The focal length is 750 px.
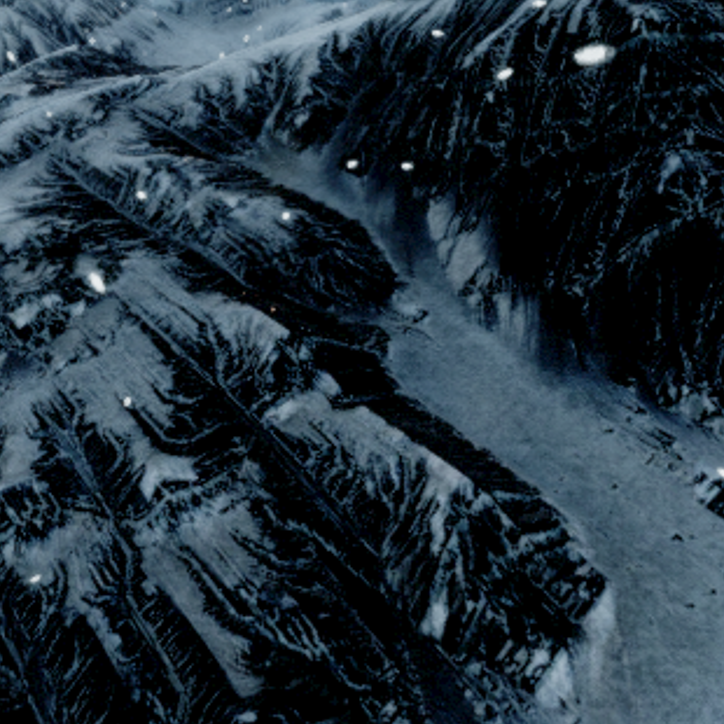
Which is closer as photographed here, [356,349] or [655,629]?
[655,629]

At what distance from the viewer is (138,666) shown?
2.81 meters

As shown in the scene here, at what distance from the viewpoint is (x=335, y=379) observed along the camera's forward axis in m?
3.54

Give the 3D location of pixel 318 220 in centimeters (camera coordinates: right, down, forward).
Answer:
(-27, -90, 458)

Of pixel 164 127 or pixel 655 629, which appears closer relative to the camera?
pixel 655 629

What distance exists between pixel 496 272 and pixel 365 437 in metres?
1.24

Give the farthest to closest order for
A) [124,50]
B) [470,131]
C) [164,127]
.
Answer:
[124,50] → [164,127] → [470,131]

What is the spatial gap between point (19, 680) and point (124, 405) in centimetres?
117

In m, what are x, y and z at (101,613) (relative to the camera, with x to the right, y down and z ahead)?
(-0.99, 0.93, 2.98)

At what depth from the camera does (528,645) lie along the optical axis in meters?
2.76

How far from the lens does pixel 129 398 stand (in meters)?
3.61

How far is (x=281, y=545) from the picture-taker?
3.06m

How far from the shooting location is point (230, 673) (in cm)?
274

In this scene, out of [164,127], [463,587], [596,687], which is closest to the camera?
[596,687]

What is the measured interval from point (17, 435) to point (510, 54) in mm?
3320

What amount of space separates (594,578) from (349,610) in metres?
0.91

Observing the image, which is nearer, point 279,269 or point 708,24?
point 708,24

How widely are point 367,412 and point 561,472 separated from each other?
87 centimetres

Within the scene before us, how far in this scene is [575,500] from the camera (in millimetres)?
3087

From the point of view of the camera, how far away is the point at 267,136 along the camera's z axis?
545 centimetres

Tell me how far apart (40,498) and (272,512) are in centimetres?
103

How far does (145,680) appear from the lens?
278cm

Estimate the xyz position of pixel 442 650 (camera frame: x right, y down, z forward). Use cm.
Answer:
(29, 101, 281)
